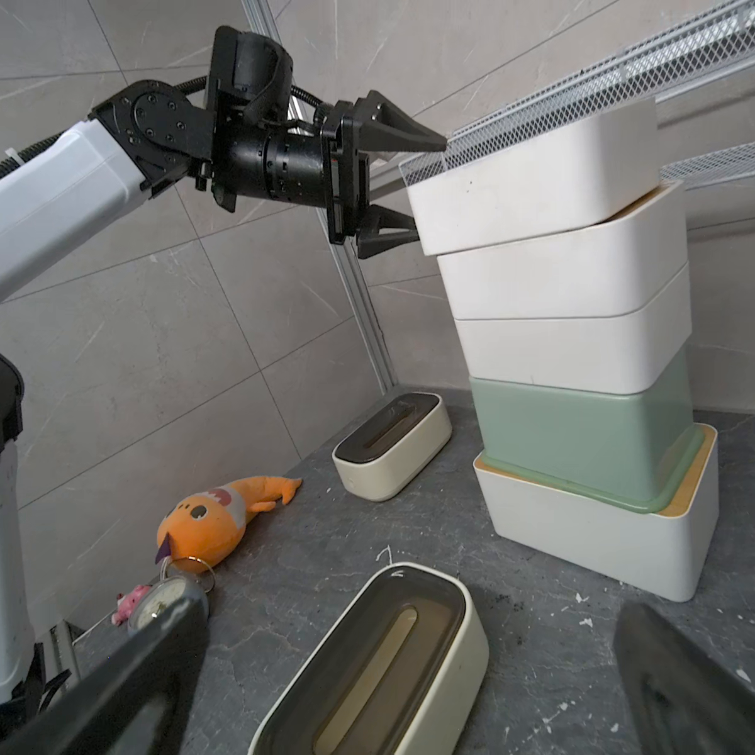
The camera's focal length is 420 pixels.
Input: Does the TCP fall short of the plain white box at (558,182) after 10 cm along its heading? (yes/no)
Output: Yes.
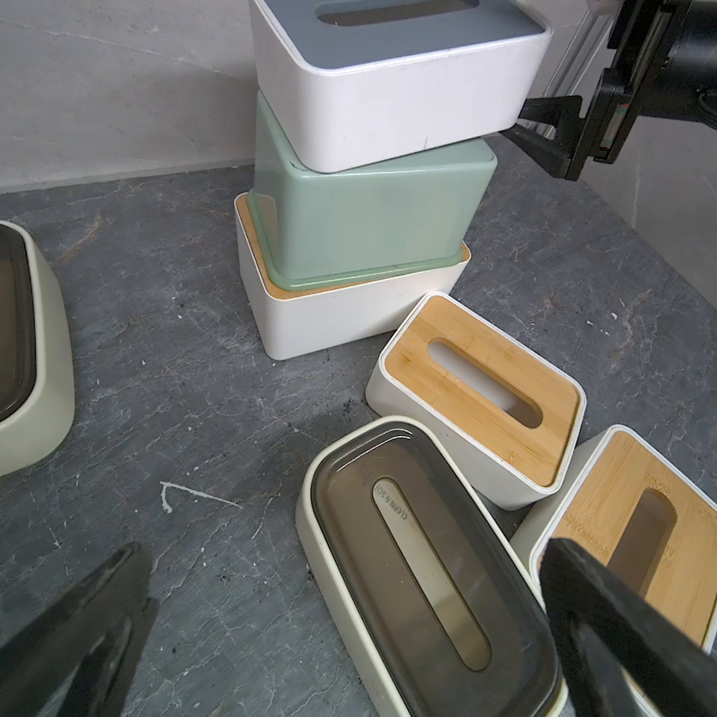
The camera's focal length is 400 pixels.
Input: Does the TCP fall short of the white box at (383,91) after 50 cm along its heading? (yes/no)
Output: No.
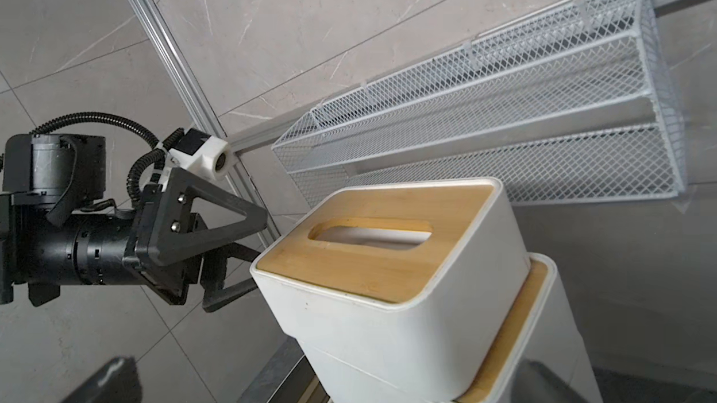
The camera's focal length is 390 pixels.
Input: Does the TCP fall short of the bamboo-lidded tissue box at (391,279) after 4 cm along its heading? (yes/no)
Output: Yes.
